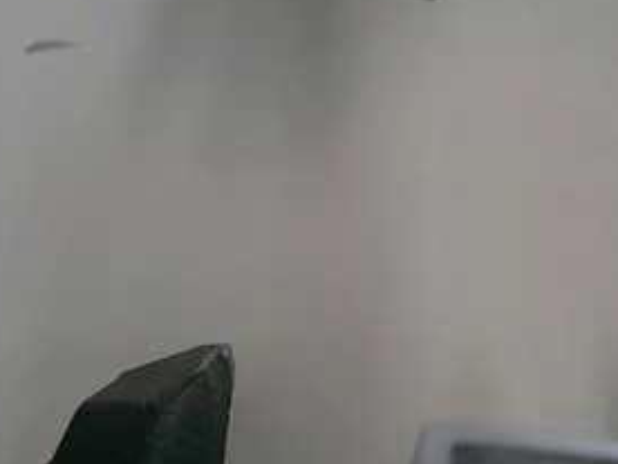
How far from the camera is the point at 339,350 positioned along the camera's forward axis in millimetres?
115

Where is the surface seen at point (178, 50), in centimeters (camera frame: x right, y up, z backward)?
(-2.1, 3.0, -15.0)

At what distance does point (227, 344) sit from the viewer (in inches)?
4.52

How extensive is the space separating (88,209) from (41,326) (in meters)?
0.020

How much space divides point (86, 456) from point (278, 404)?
0.130ft

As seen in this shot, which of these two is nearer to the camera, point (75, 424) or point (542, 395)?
point (75, 424)

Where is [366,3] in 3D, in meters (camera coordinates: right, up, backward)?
(0.011, 0.041, -0.162)

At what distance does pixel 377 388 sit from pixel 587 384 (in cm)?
2.8

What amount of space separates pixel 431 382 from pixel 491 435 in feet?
0.111

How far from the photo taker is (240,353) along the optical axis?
0.114m

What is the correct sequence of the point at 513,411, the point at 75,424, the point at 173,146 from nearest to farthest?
the point at 75,424 < the point at 513,411 < the point at 173,146

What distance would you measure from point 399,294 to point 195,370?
0.129 feet

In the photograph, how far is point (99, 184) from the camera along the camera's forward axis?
0.131 metres

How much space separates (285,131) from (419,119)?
0.022m

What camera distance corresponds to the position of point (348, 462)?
10.4 centimetres

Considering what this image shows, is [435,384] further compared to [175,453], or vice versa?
[435,384]

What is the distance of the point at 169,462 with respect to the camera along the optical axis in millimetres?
76

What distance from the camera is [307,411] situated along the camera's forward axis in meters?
0.109

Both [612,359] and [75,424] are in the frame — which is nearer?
[75,424]

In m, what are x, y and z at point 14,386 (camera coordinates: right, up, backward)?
(-0.036, -0.019, -0.110)

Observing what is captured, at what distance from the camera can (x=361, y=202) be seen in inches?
5.18

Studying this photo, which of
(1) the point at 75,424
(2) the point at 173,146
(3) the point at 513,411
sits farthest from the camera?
(2) the point at 173,146

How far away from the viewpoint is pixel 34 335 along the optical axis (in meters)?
0.115
